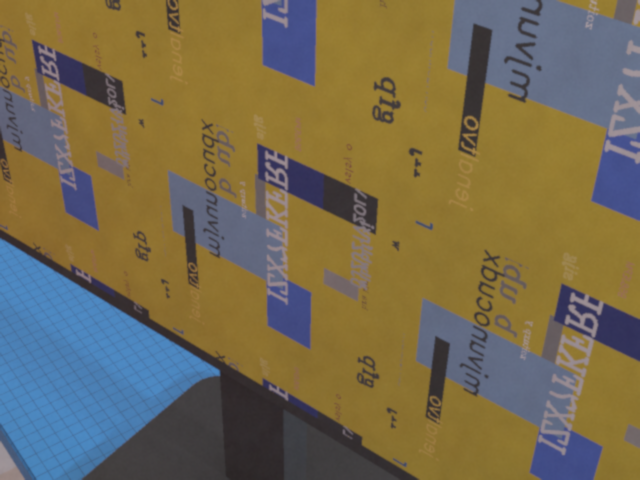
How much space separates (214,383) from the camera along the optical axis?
2.775ft

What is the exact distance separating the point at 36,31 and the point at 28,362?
347mm

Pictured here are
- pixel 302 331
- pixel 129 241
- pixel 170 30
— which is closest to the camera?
pixel 170 30

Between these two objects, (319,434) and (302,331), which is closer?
(302,331)

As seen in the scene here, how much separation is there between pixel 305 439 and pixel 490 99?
1.173 ft

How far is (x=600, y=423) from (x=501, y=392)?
2.08 inches

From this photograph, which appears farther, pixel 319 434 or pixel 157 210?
pixel 319 434

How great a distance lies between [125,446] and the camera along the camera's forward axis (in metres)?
0.794

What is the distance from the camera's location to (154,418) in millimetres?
816

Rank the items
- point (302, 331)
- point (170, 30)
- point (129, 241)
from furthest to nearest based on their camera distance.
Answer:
point (129, 241) > point (302, 331) > point (170, 30)

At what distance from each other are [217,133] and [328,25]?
11.3 centimetres

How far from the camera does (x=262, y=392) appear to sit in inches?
26.22

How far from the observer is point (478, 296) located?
501 millimetres

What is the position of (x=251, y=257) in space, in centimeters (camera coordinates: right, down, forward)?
(-3.9, 1.0, 59.9)

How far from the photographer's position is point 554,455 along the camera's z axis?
0.524m

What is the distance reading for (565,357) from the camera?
0.486 metres

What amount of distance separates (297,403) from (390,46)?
268 millimetres

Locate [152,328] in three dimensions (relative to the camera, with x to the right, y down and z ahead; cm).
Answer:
(-11.3, 6.0, 71.2)

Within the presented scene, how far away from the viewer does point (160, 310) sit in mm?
692

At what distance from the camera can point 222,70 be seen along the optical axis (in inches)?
21.02

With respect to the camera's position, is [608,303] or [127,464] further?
[127,464]

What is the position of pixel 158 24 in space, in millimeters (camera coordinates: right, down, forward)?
(-84, -112, 547)

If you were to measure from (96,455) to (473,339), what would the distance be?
1.281 ft
